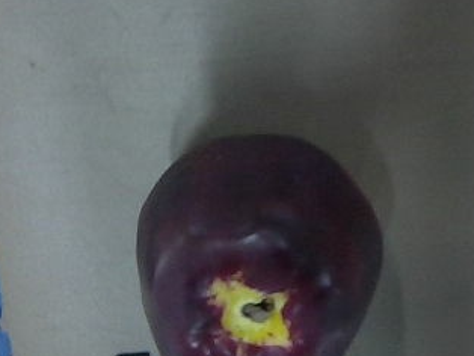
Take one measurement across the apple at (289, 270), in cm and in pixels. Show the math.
Physical span ≈ 7.2 cm
Edge pixels: (139, 270), (379, 270)
Apparent span = 379 − 139 = 240 px
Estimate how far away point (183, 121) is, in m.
0.247
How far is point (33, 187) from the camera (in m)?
0.251
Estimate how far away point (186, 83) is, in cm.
24.3
